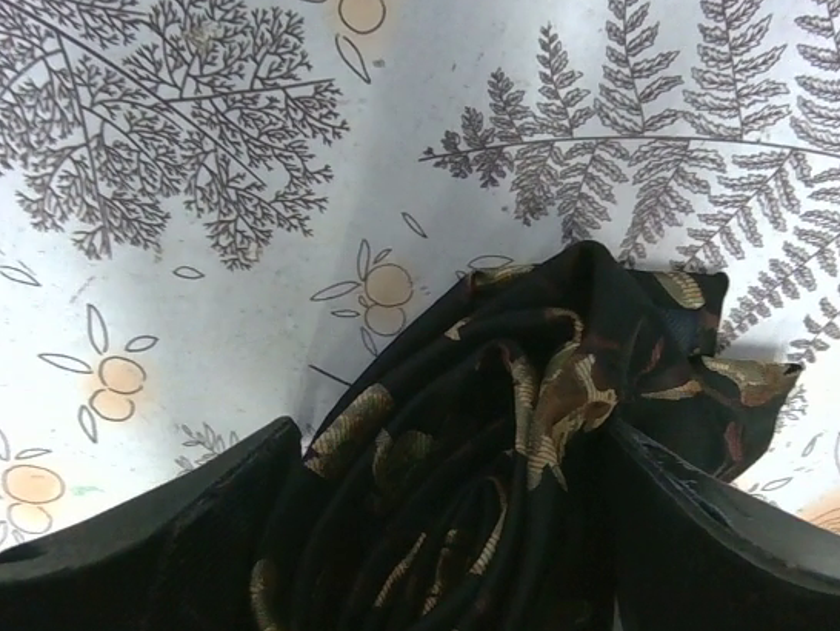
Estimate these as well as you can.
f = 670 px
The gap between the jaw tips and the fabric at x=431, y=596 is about 43 millimetres.
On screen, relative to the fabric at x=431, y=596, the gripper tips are higher.
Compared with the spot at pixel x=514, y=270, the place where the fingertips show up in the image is lower.
